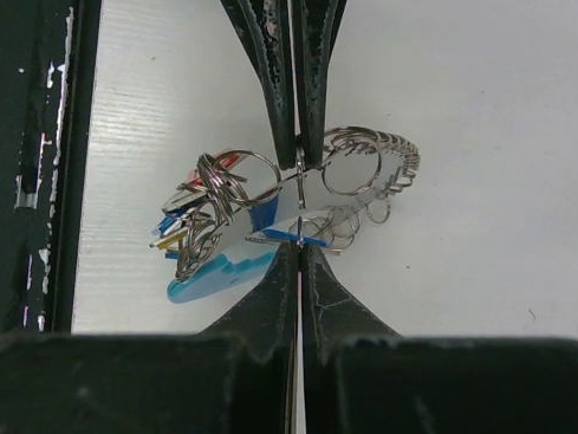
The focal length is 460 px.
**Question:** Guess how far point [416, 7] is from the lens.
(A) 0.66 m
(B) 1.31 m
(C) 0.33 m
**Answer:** C

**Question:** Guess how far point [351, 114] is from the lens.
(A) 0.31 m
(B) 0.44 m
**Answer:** A

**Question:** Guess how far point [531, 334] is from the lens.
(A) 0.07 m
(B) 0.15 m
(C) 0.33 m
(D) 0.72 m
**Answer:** C

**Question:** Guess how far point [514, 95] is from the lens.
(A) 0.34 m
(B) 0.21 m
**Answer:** A

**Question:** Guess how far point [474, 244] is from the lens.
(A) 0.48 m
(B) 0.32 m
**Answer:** B

